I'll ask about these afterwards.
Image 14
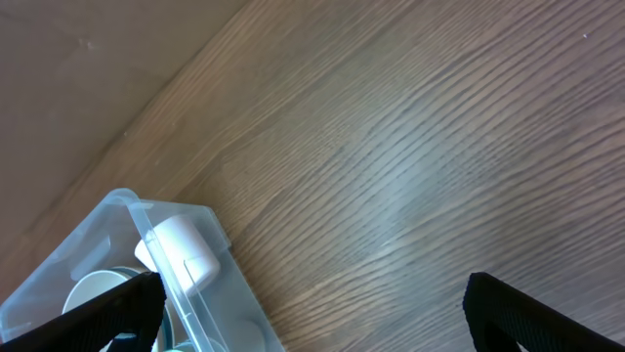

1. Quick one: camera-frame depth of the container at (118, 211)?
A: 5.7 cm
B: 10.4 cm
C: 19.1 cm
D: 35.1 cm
D: 35.1 cm
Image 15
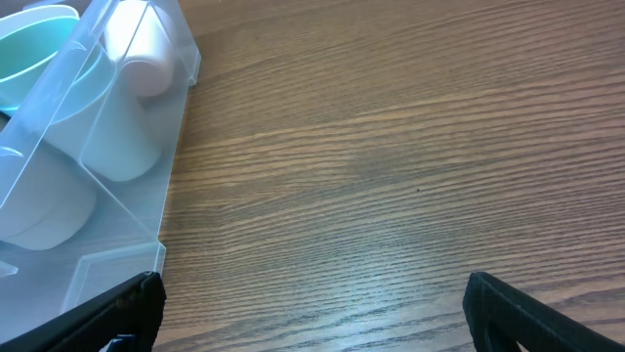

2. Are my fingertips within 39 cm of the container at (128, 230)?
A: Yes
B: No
A: Yes
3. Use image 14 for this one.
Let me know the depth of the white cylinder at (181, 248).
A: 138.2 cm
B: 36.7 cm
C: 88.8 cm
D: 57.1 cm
B: 36.7 cm
